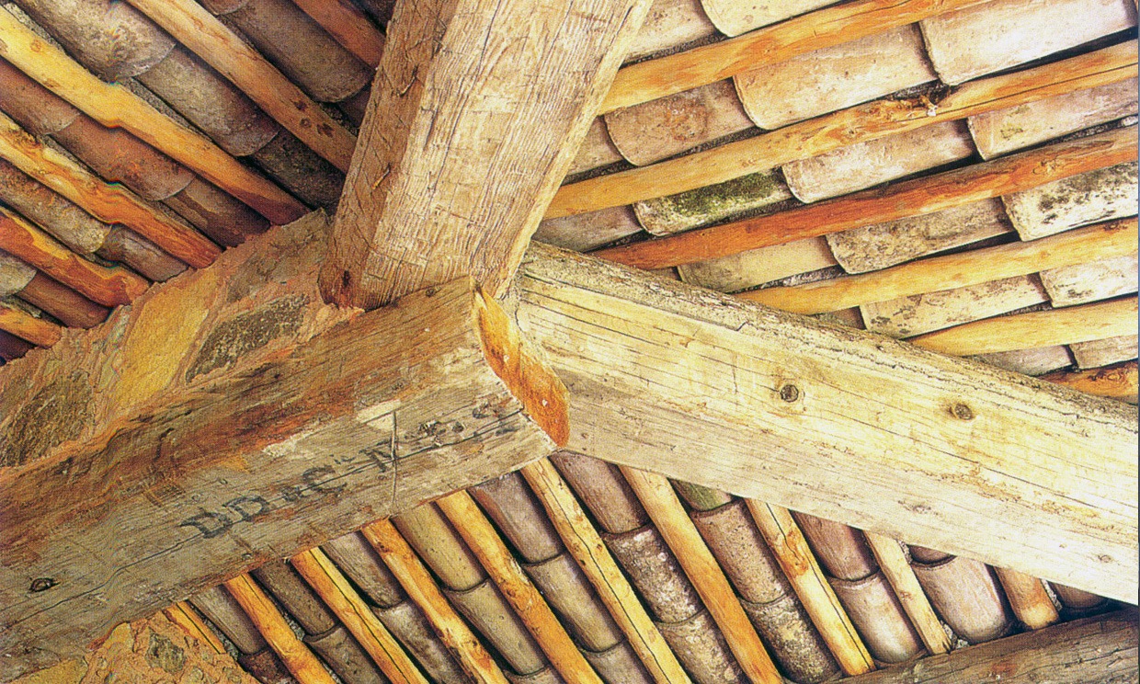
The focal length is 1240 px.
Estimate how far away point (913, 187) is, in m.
2.323
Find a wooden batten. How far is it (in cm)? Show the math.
Pixel: (842, 132)
Edges: (551, 205), (1134, 55)
Size in pixels = √((1134 - 551)² + (205 - 55)²) = 602 px
True size ≈ 110.0 cm
Distance = focal length × true size / size in pixels = 1240 × 110.0 / 602 = 226.6 cm
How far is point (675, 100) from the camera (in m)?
2.310
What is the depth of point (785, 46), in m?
2.161
